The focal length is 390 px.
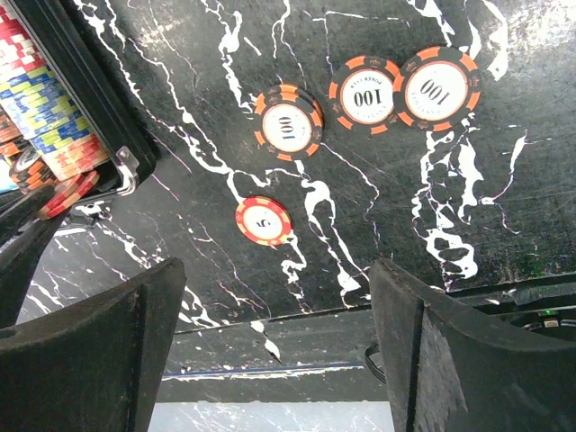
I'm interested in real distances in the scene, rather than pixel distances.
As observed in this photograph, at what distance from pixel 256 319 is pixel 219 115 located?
7.34 inches

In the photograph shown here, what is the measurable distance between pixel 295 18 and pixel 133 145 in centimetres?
12.2

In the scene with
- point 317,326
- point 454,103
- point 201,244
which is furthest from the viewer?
point 317,326

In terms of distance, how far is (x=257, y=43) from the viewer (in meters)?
0.199

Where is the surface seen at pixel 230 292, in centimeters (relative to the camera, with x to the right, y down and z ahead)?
(-4.8, 6.5, 33.0)

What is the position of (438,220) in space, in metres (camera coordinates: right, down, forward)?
(0.089, 0.002, 0.229)

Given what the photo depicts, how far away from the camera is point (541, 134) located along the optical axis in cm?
18.4

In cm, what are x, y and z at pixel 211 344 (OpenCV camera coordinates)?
(-7.8, 13.1, 39.7)

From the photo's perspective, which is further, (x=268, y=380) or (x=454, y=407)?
(x=268, y=380)

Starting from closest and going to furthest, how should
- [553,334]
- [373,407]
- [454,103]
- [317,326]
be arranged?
[454,103]
[553,334]
[317,326]
[373,407]

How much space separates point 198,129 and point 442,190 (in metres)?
0.149

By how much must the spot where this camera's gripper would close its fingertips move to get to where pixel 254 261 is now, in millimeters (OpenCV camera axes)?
(-21, 16, 149)

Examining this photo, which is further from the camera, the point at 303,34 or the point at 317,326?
the point at 317,326

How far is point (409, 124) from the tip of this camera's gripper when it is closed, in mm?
102

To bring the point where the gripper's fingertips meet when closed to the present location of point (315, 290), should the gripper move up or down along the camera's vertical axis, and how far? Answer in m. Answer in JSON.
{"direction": "down", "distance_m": 0.037}

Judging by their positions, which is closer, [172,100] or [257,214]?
[172,100]

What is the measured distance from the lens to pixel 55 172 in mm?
232

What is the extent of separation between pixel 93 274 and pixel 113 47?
0.233 m

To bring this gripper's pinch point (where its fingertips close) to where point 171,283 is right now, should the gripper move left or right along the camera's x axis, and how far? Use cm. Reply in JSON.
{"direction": "left", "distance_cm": 3.6}

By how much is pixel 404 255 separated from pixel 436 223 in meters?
0.033

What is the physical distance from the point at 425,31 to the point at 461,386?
15.7 centimetres

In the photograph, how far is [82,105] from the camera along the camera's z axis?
213mm

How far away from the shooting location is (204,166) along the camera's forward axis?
25.7 centimetres

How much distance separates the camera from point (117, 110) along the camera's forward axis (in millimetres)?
233

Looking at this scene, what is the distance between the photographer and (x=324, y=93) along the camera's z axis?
0.669 feet

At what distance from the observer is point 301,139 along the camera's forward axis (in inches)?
8.55

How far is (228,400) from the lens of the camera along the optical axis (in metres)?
0.454
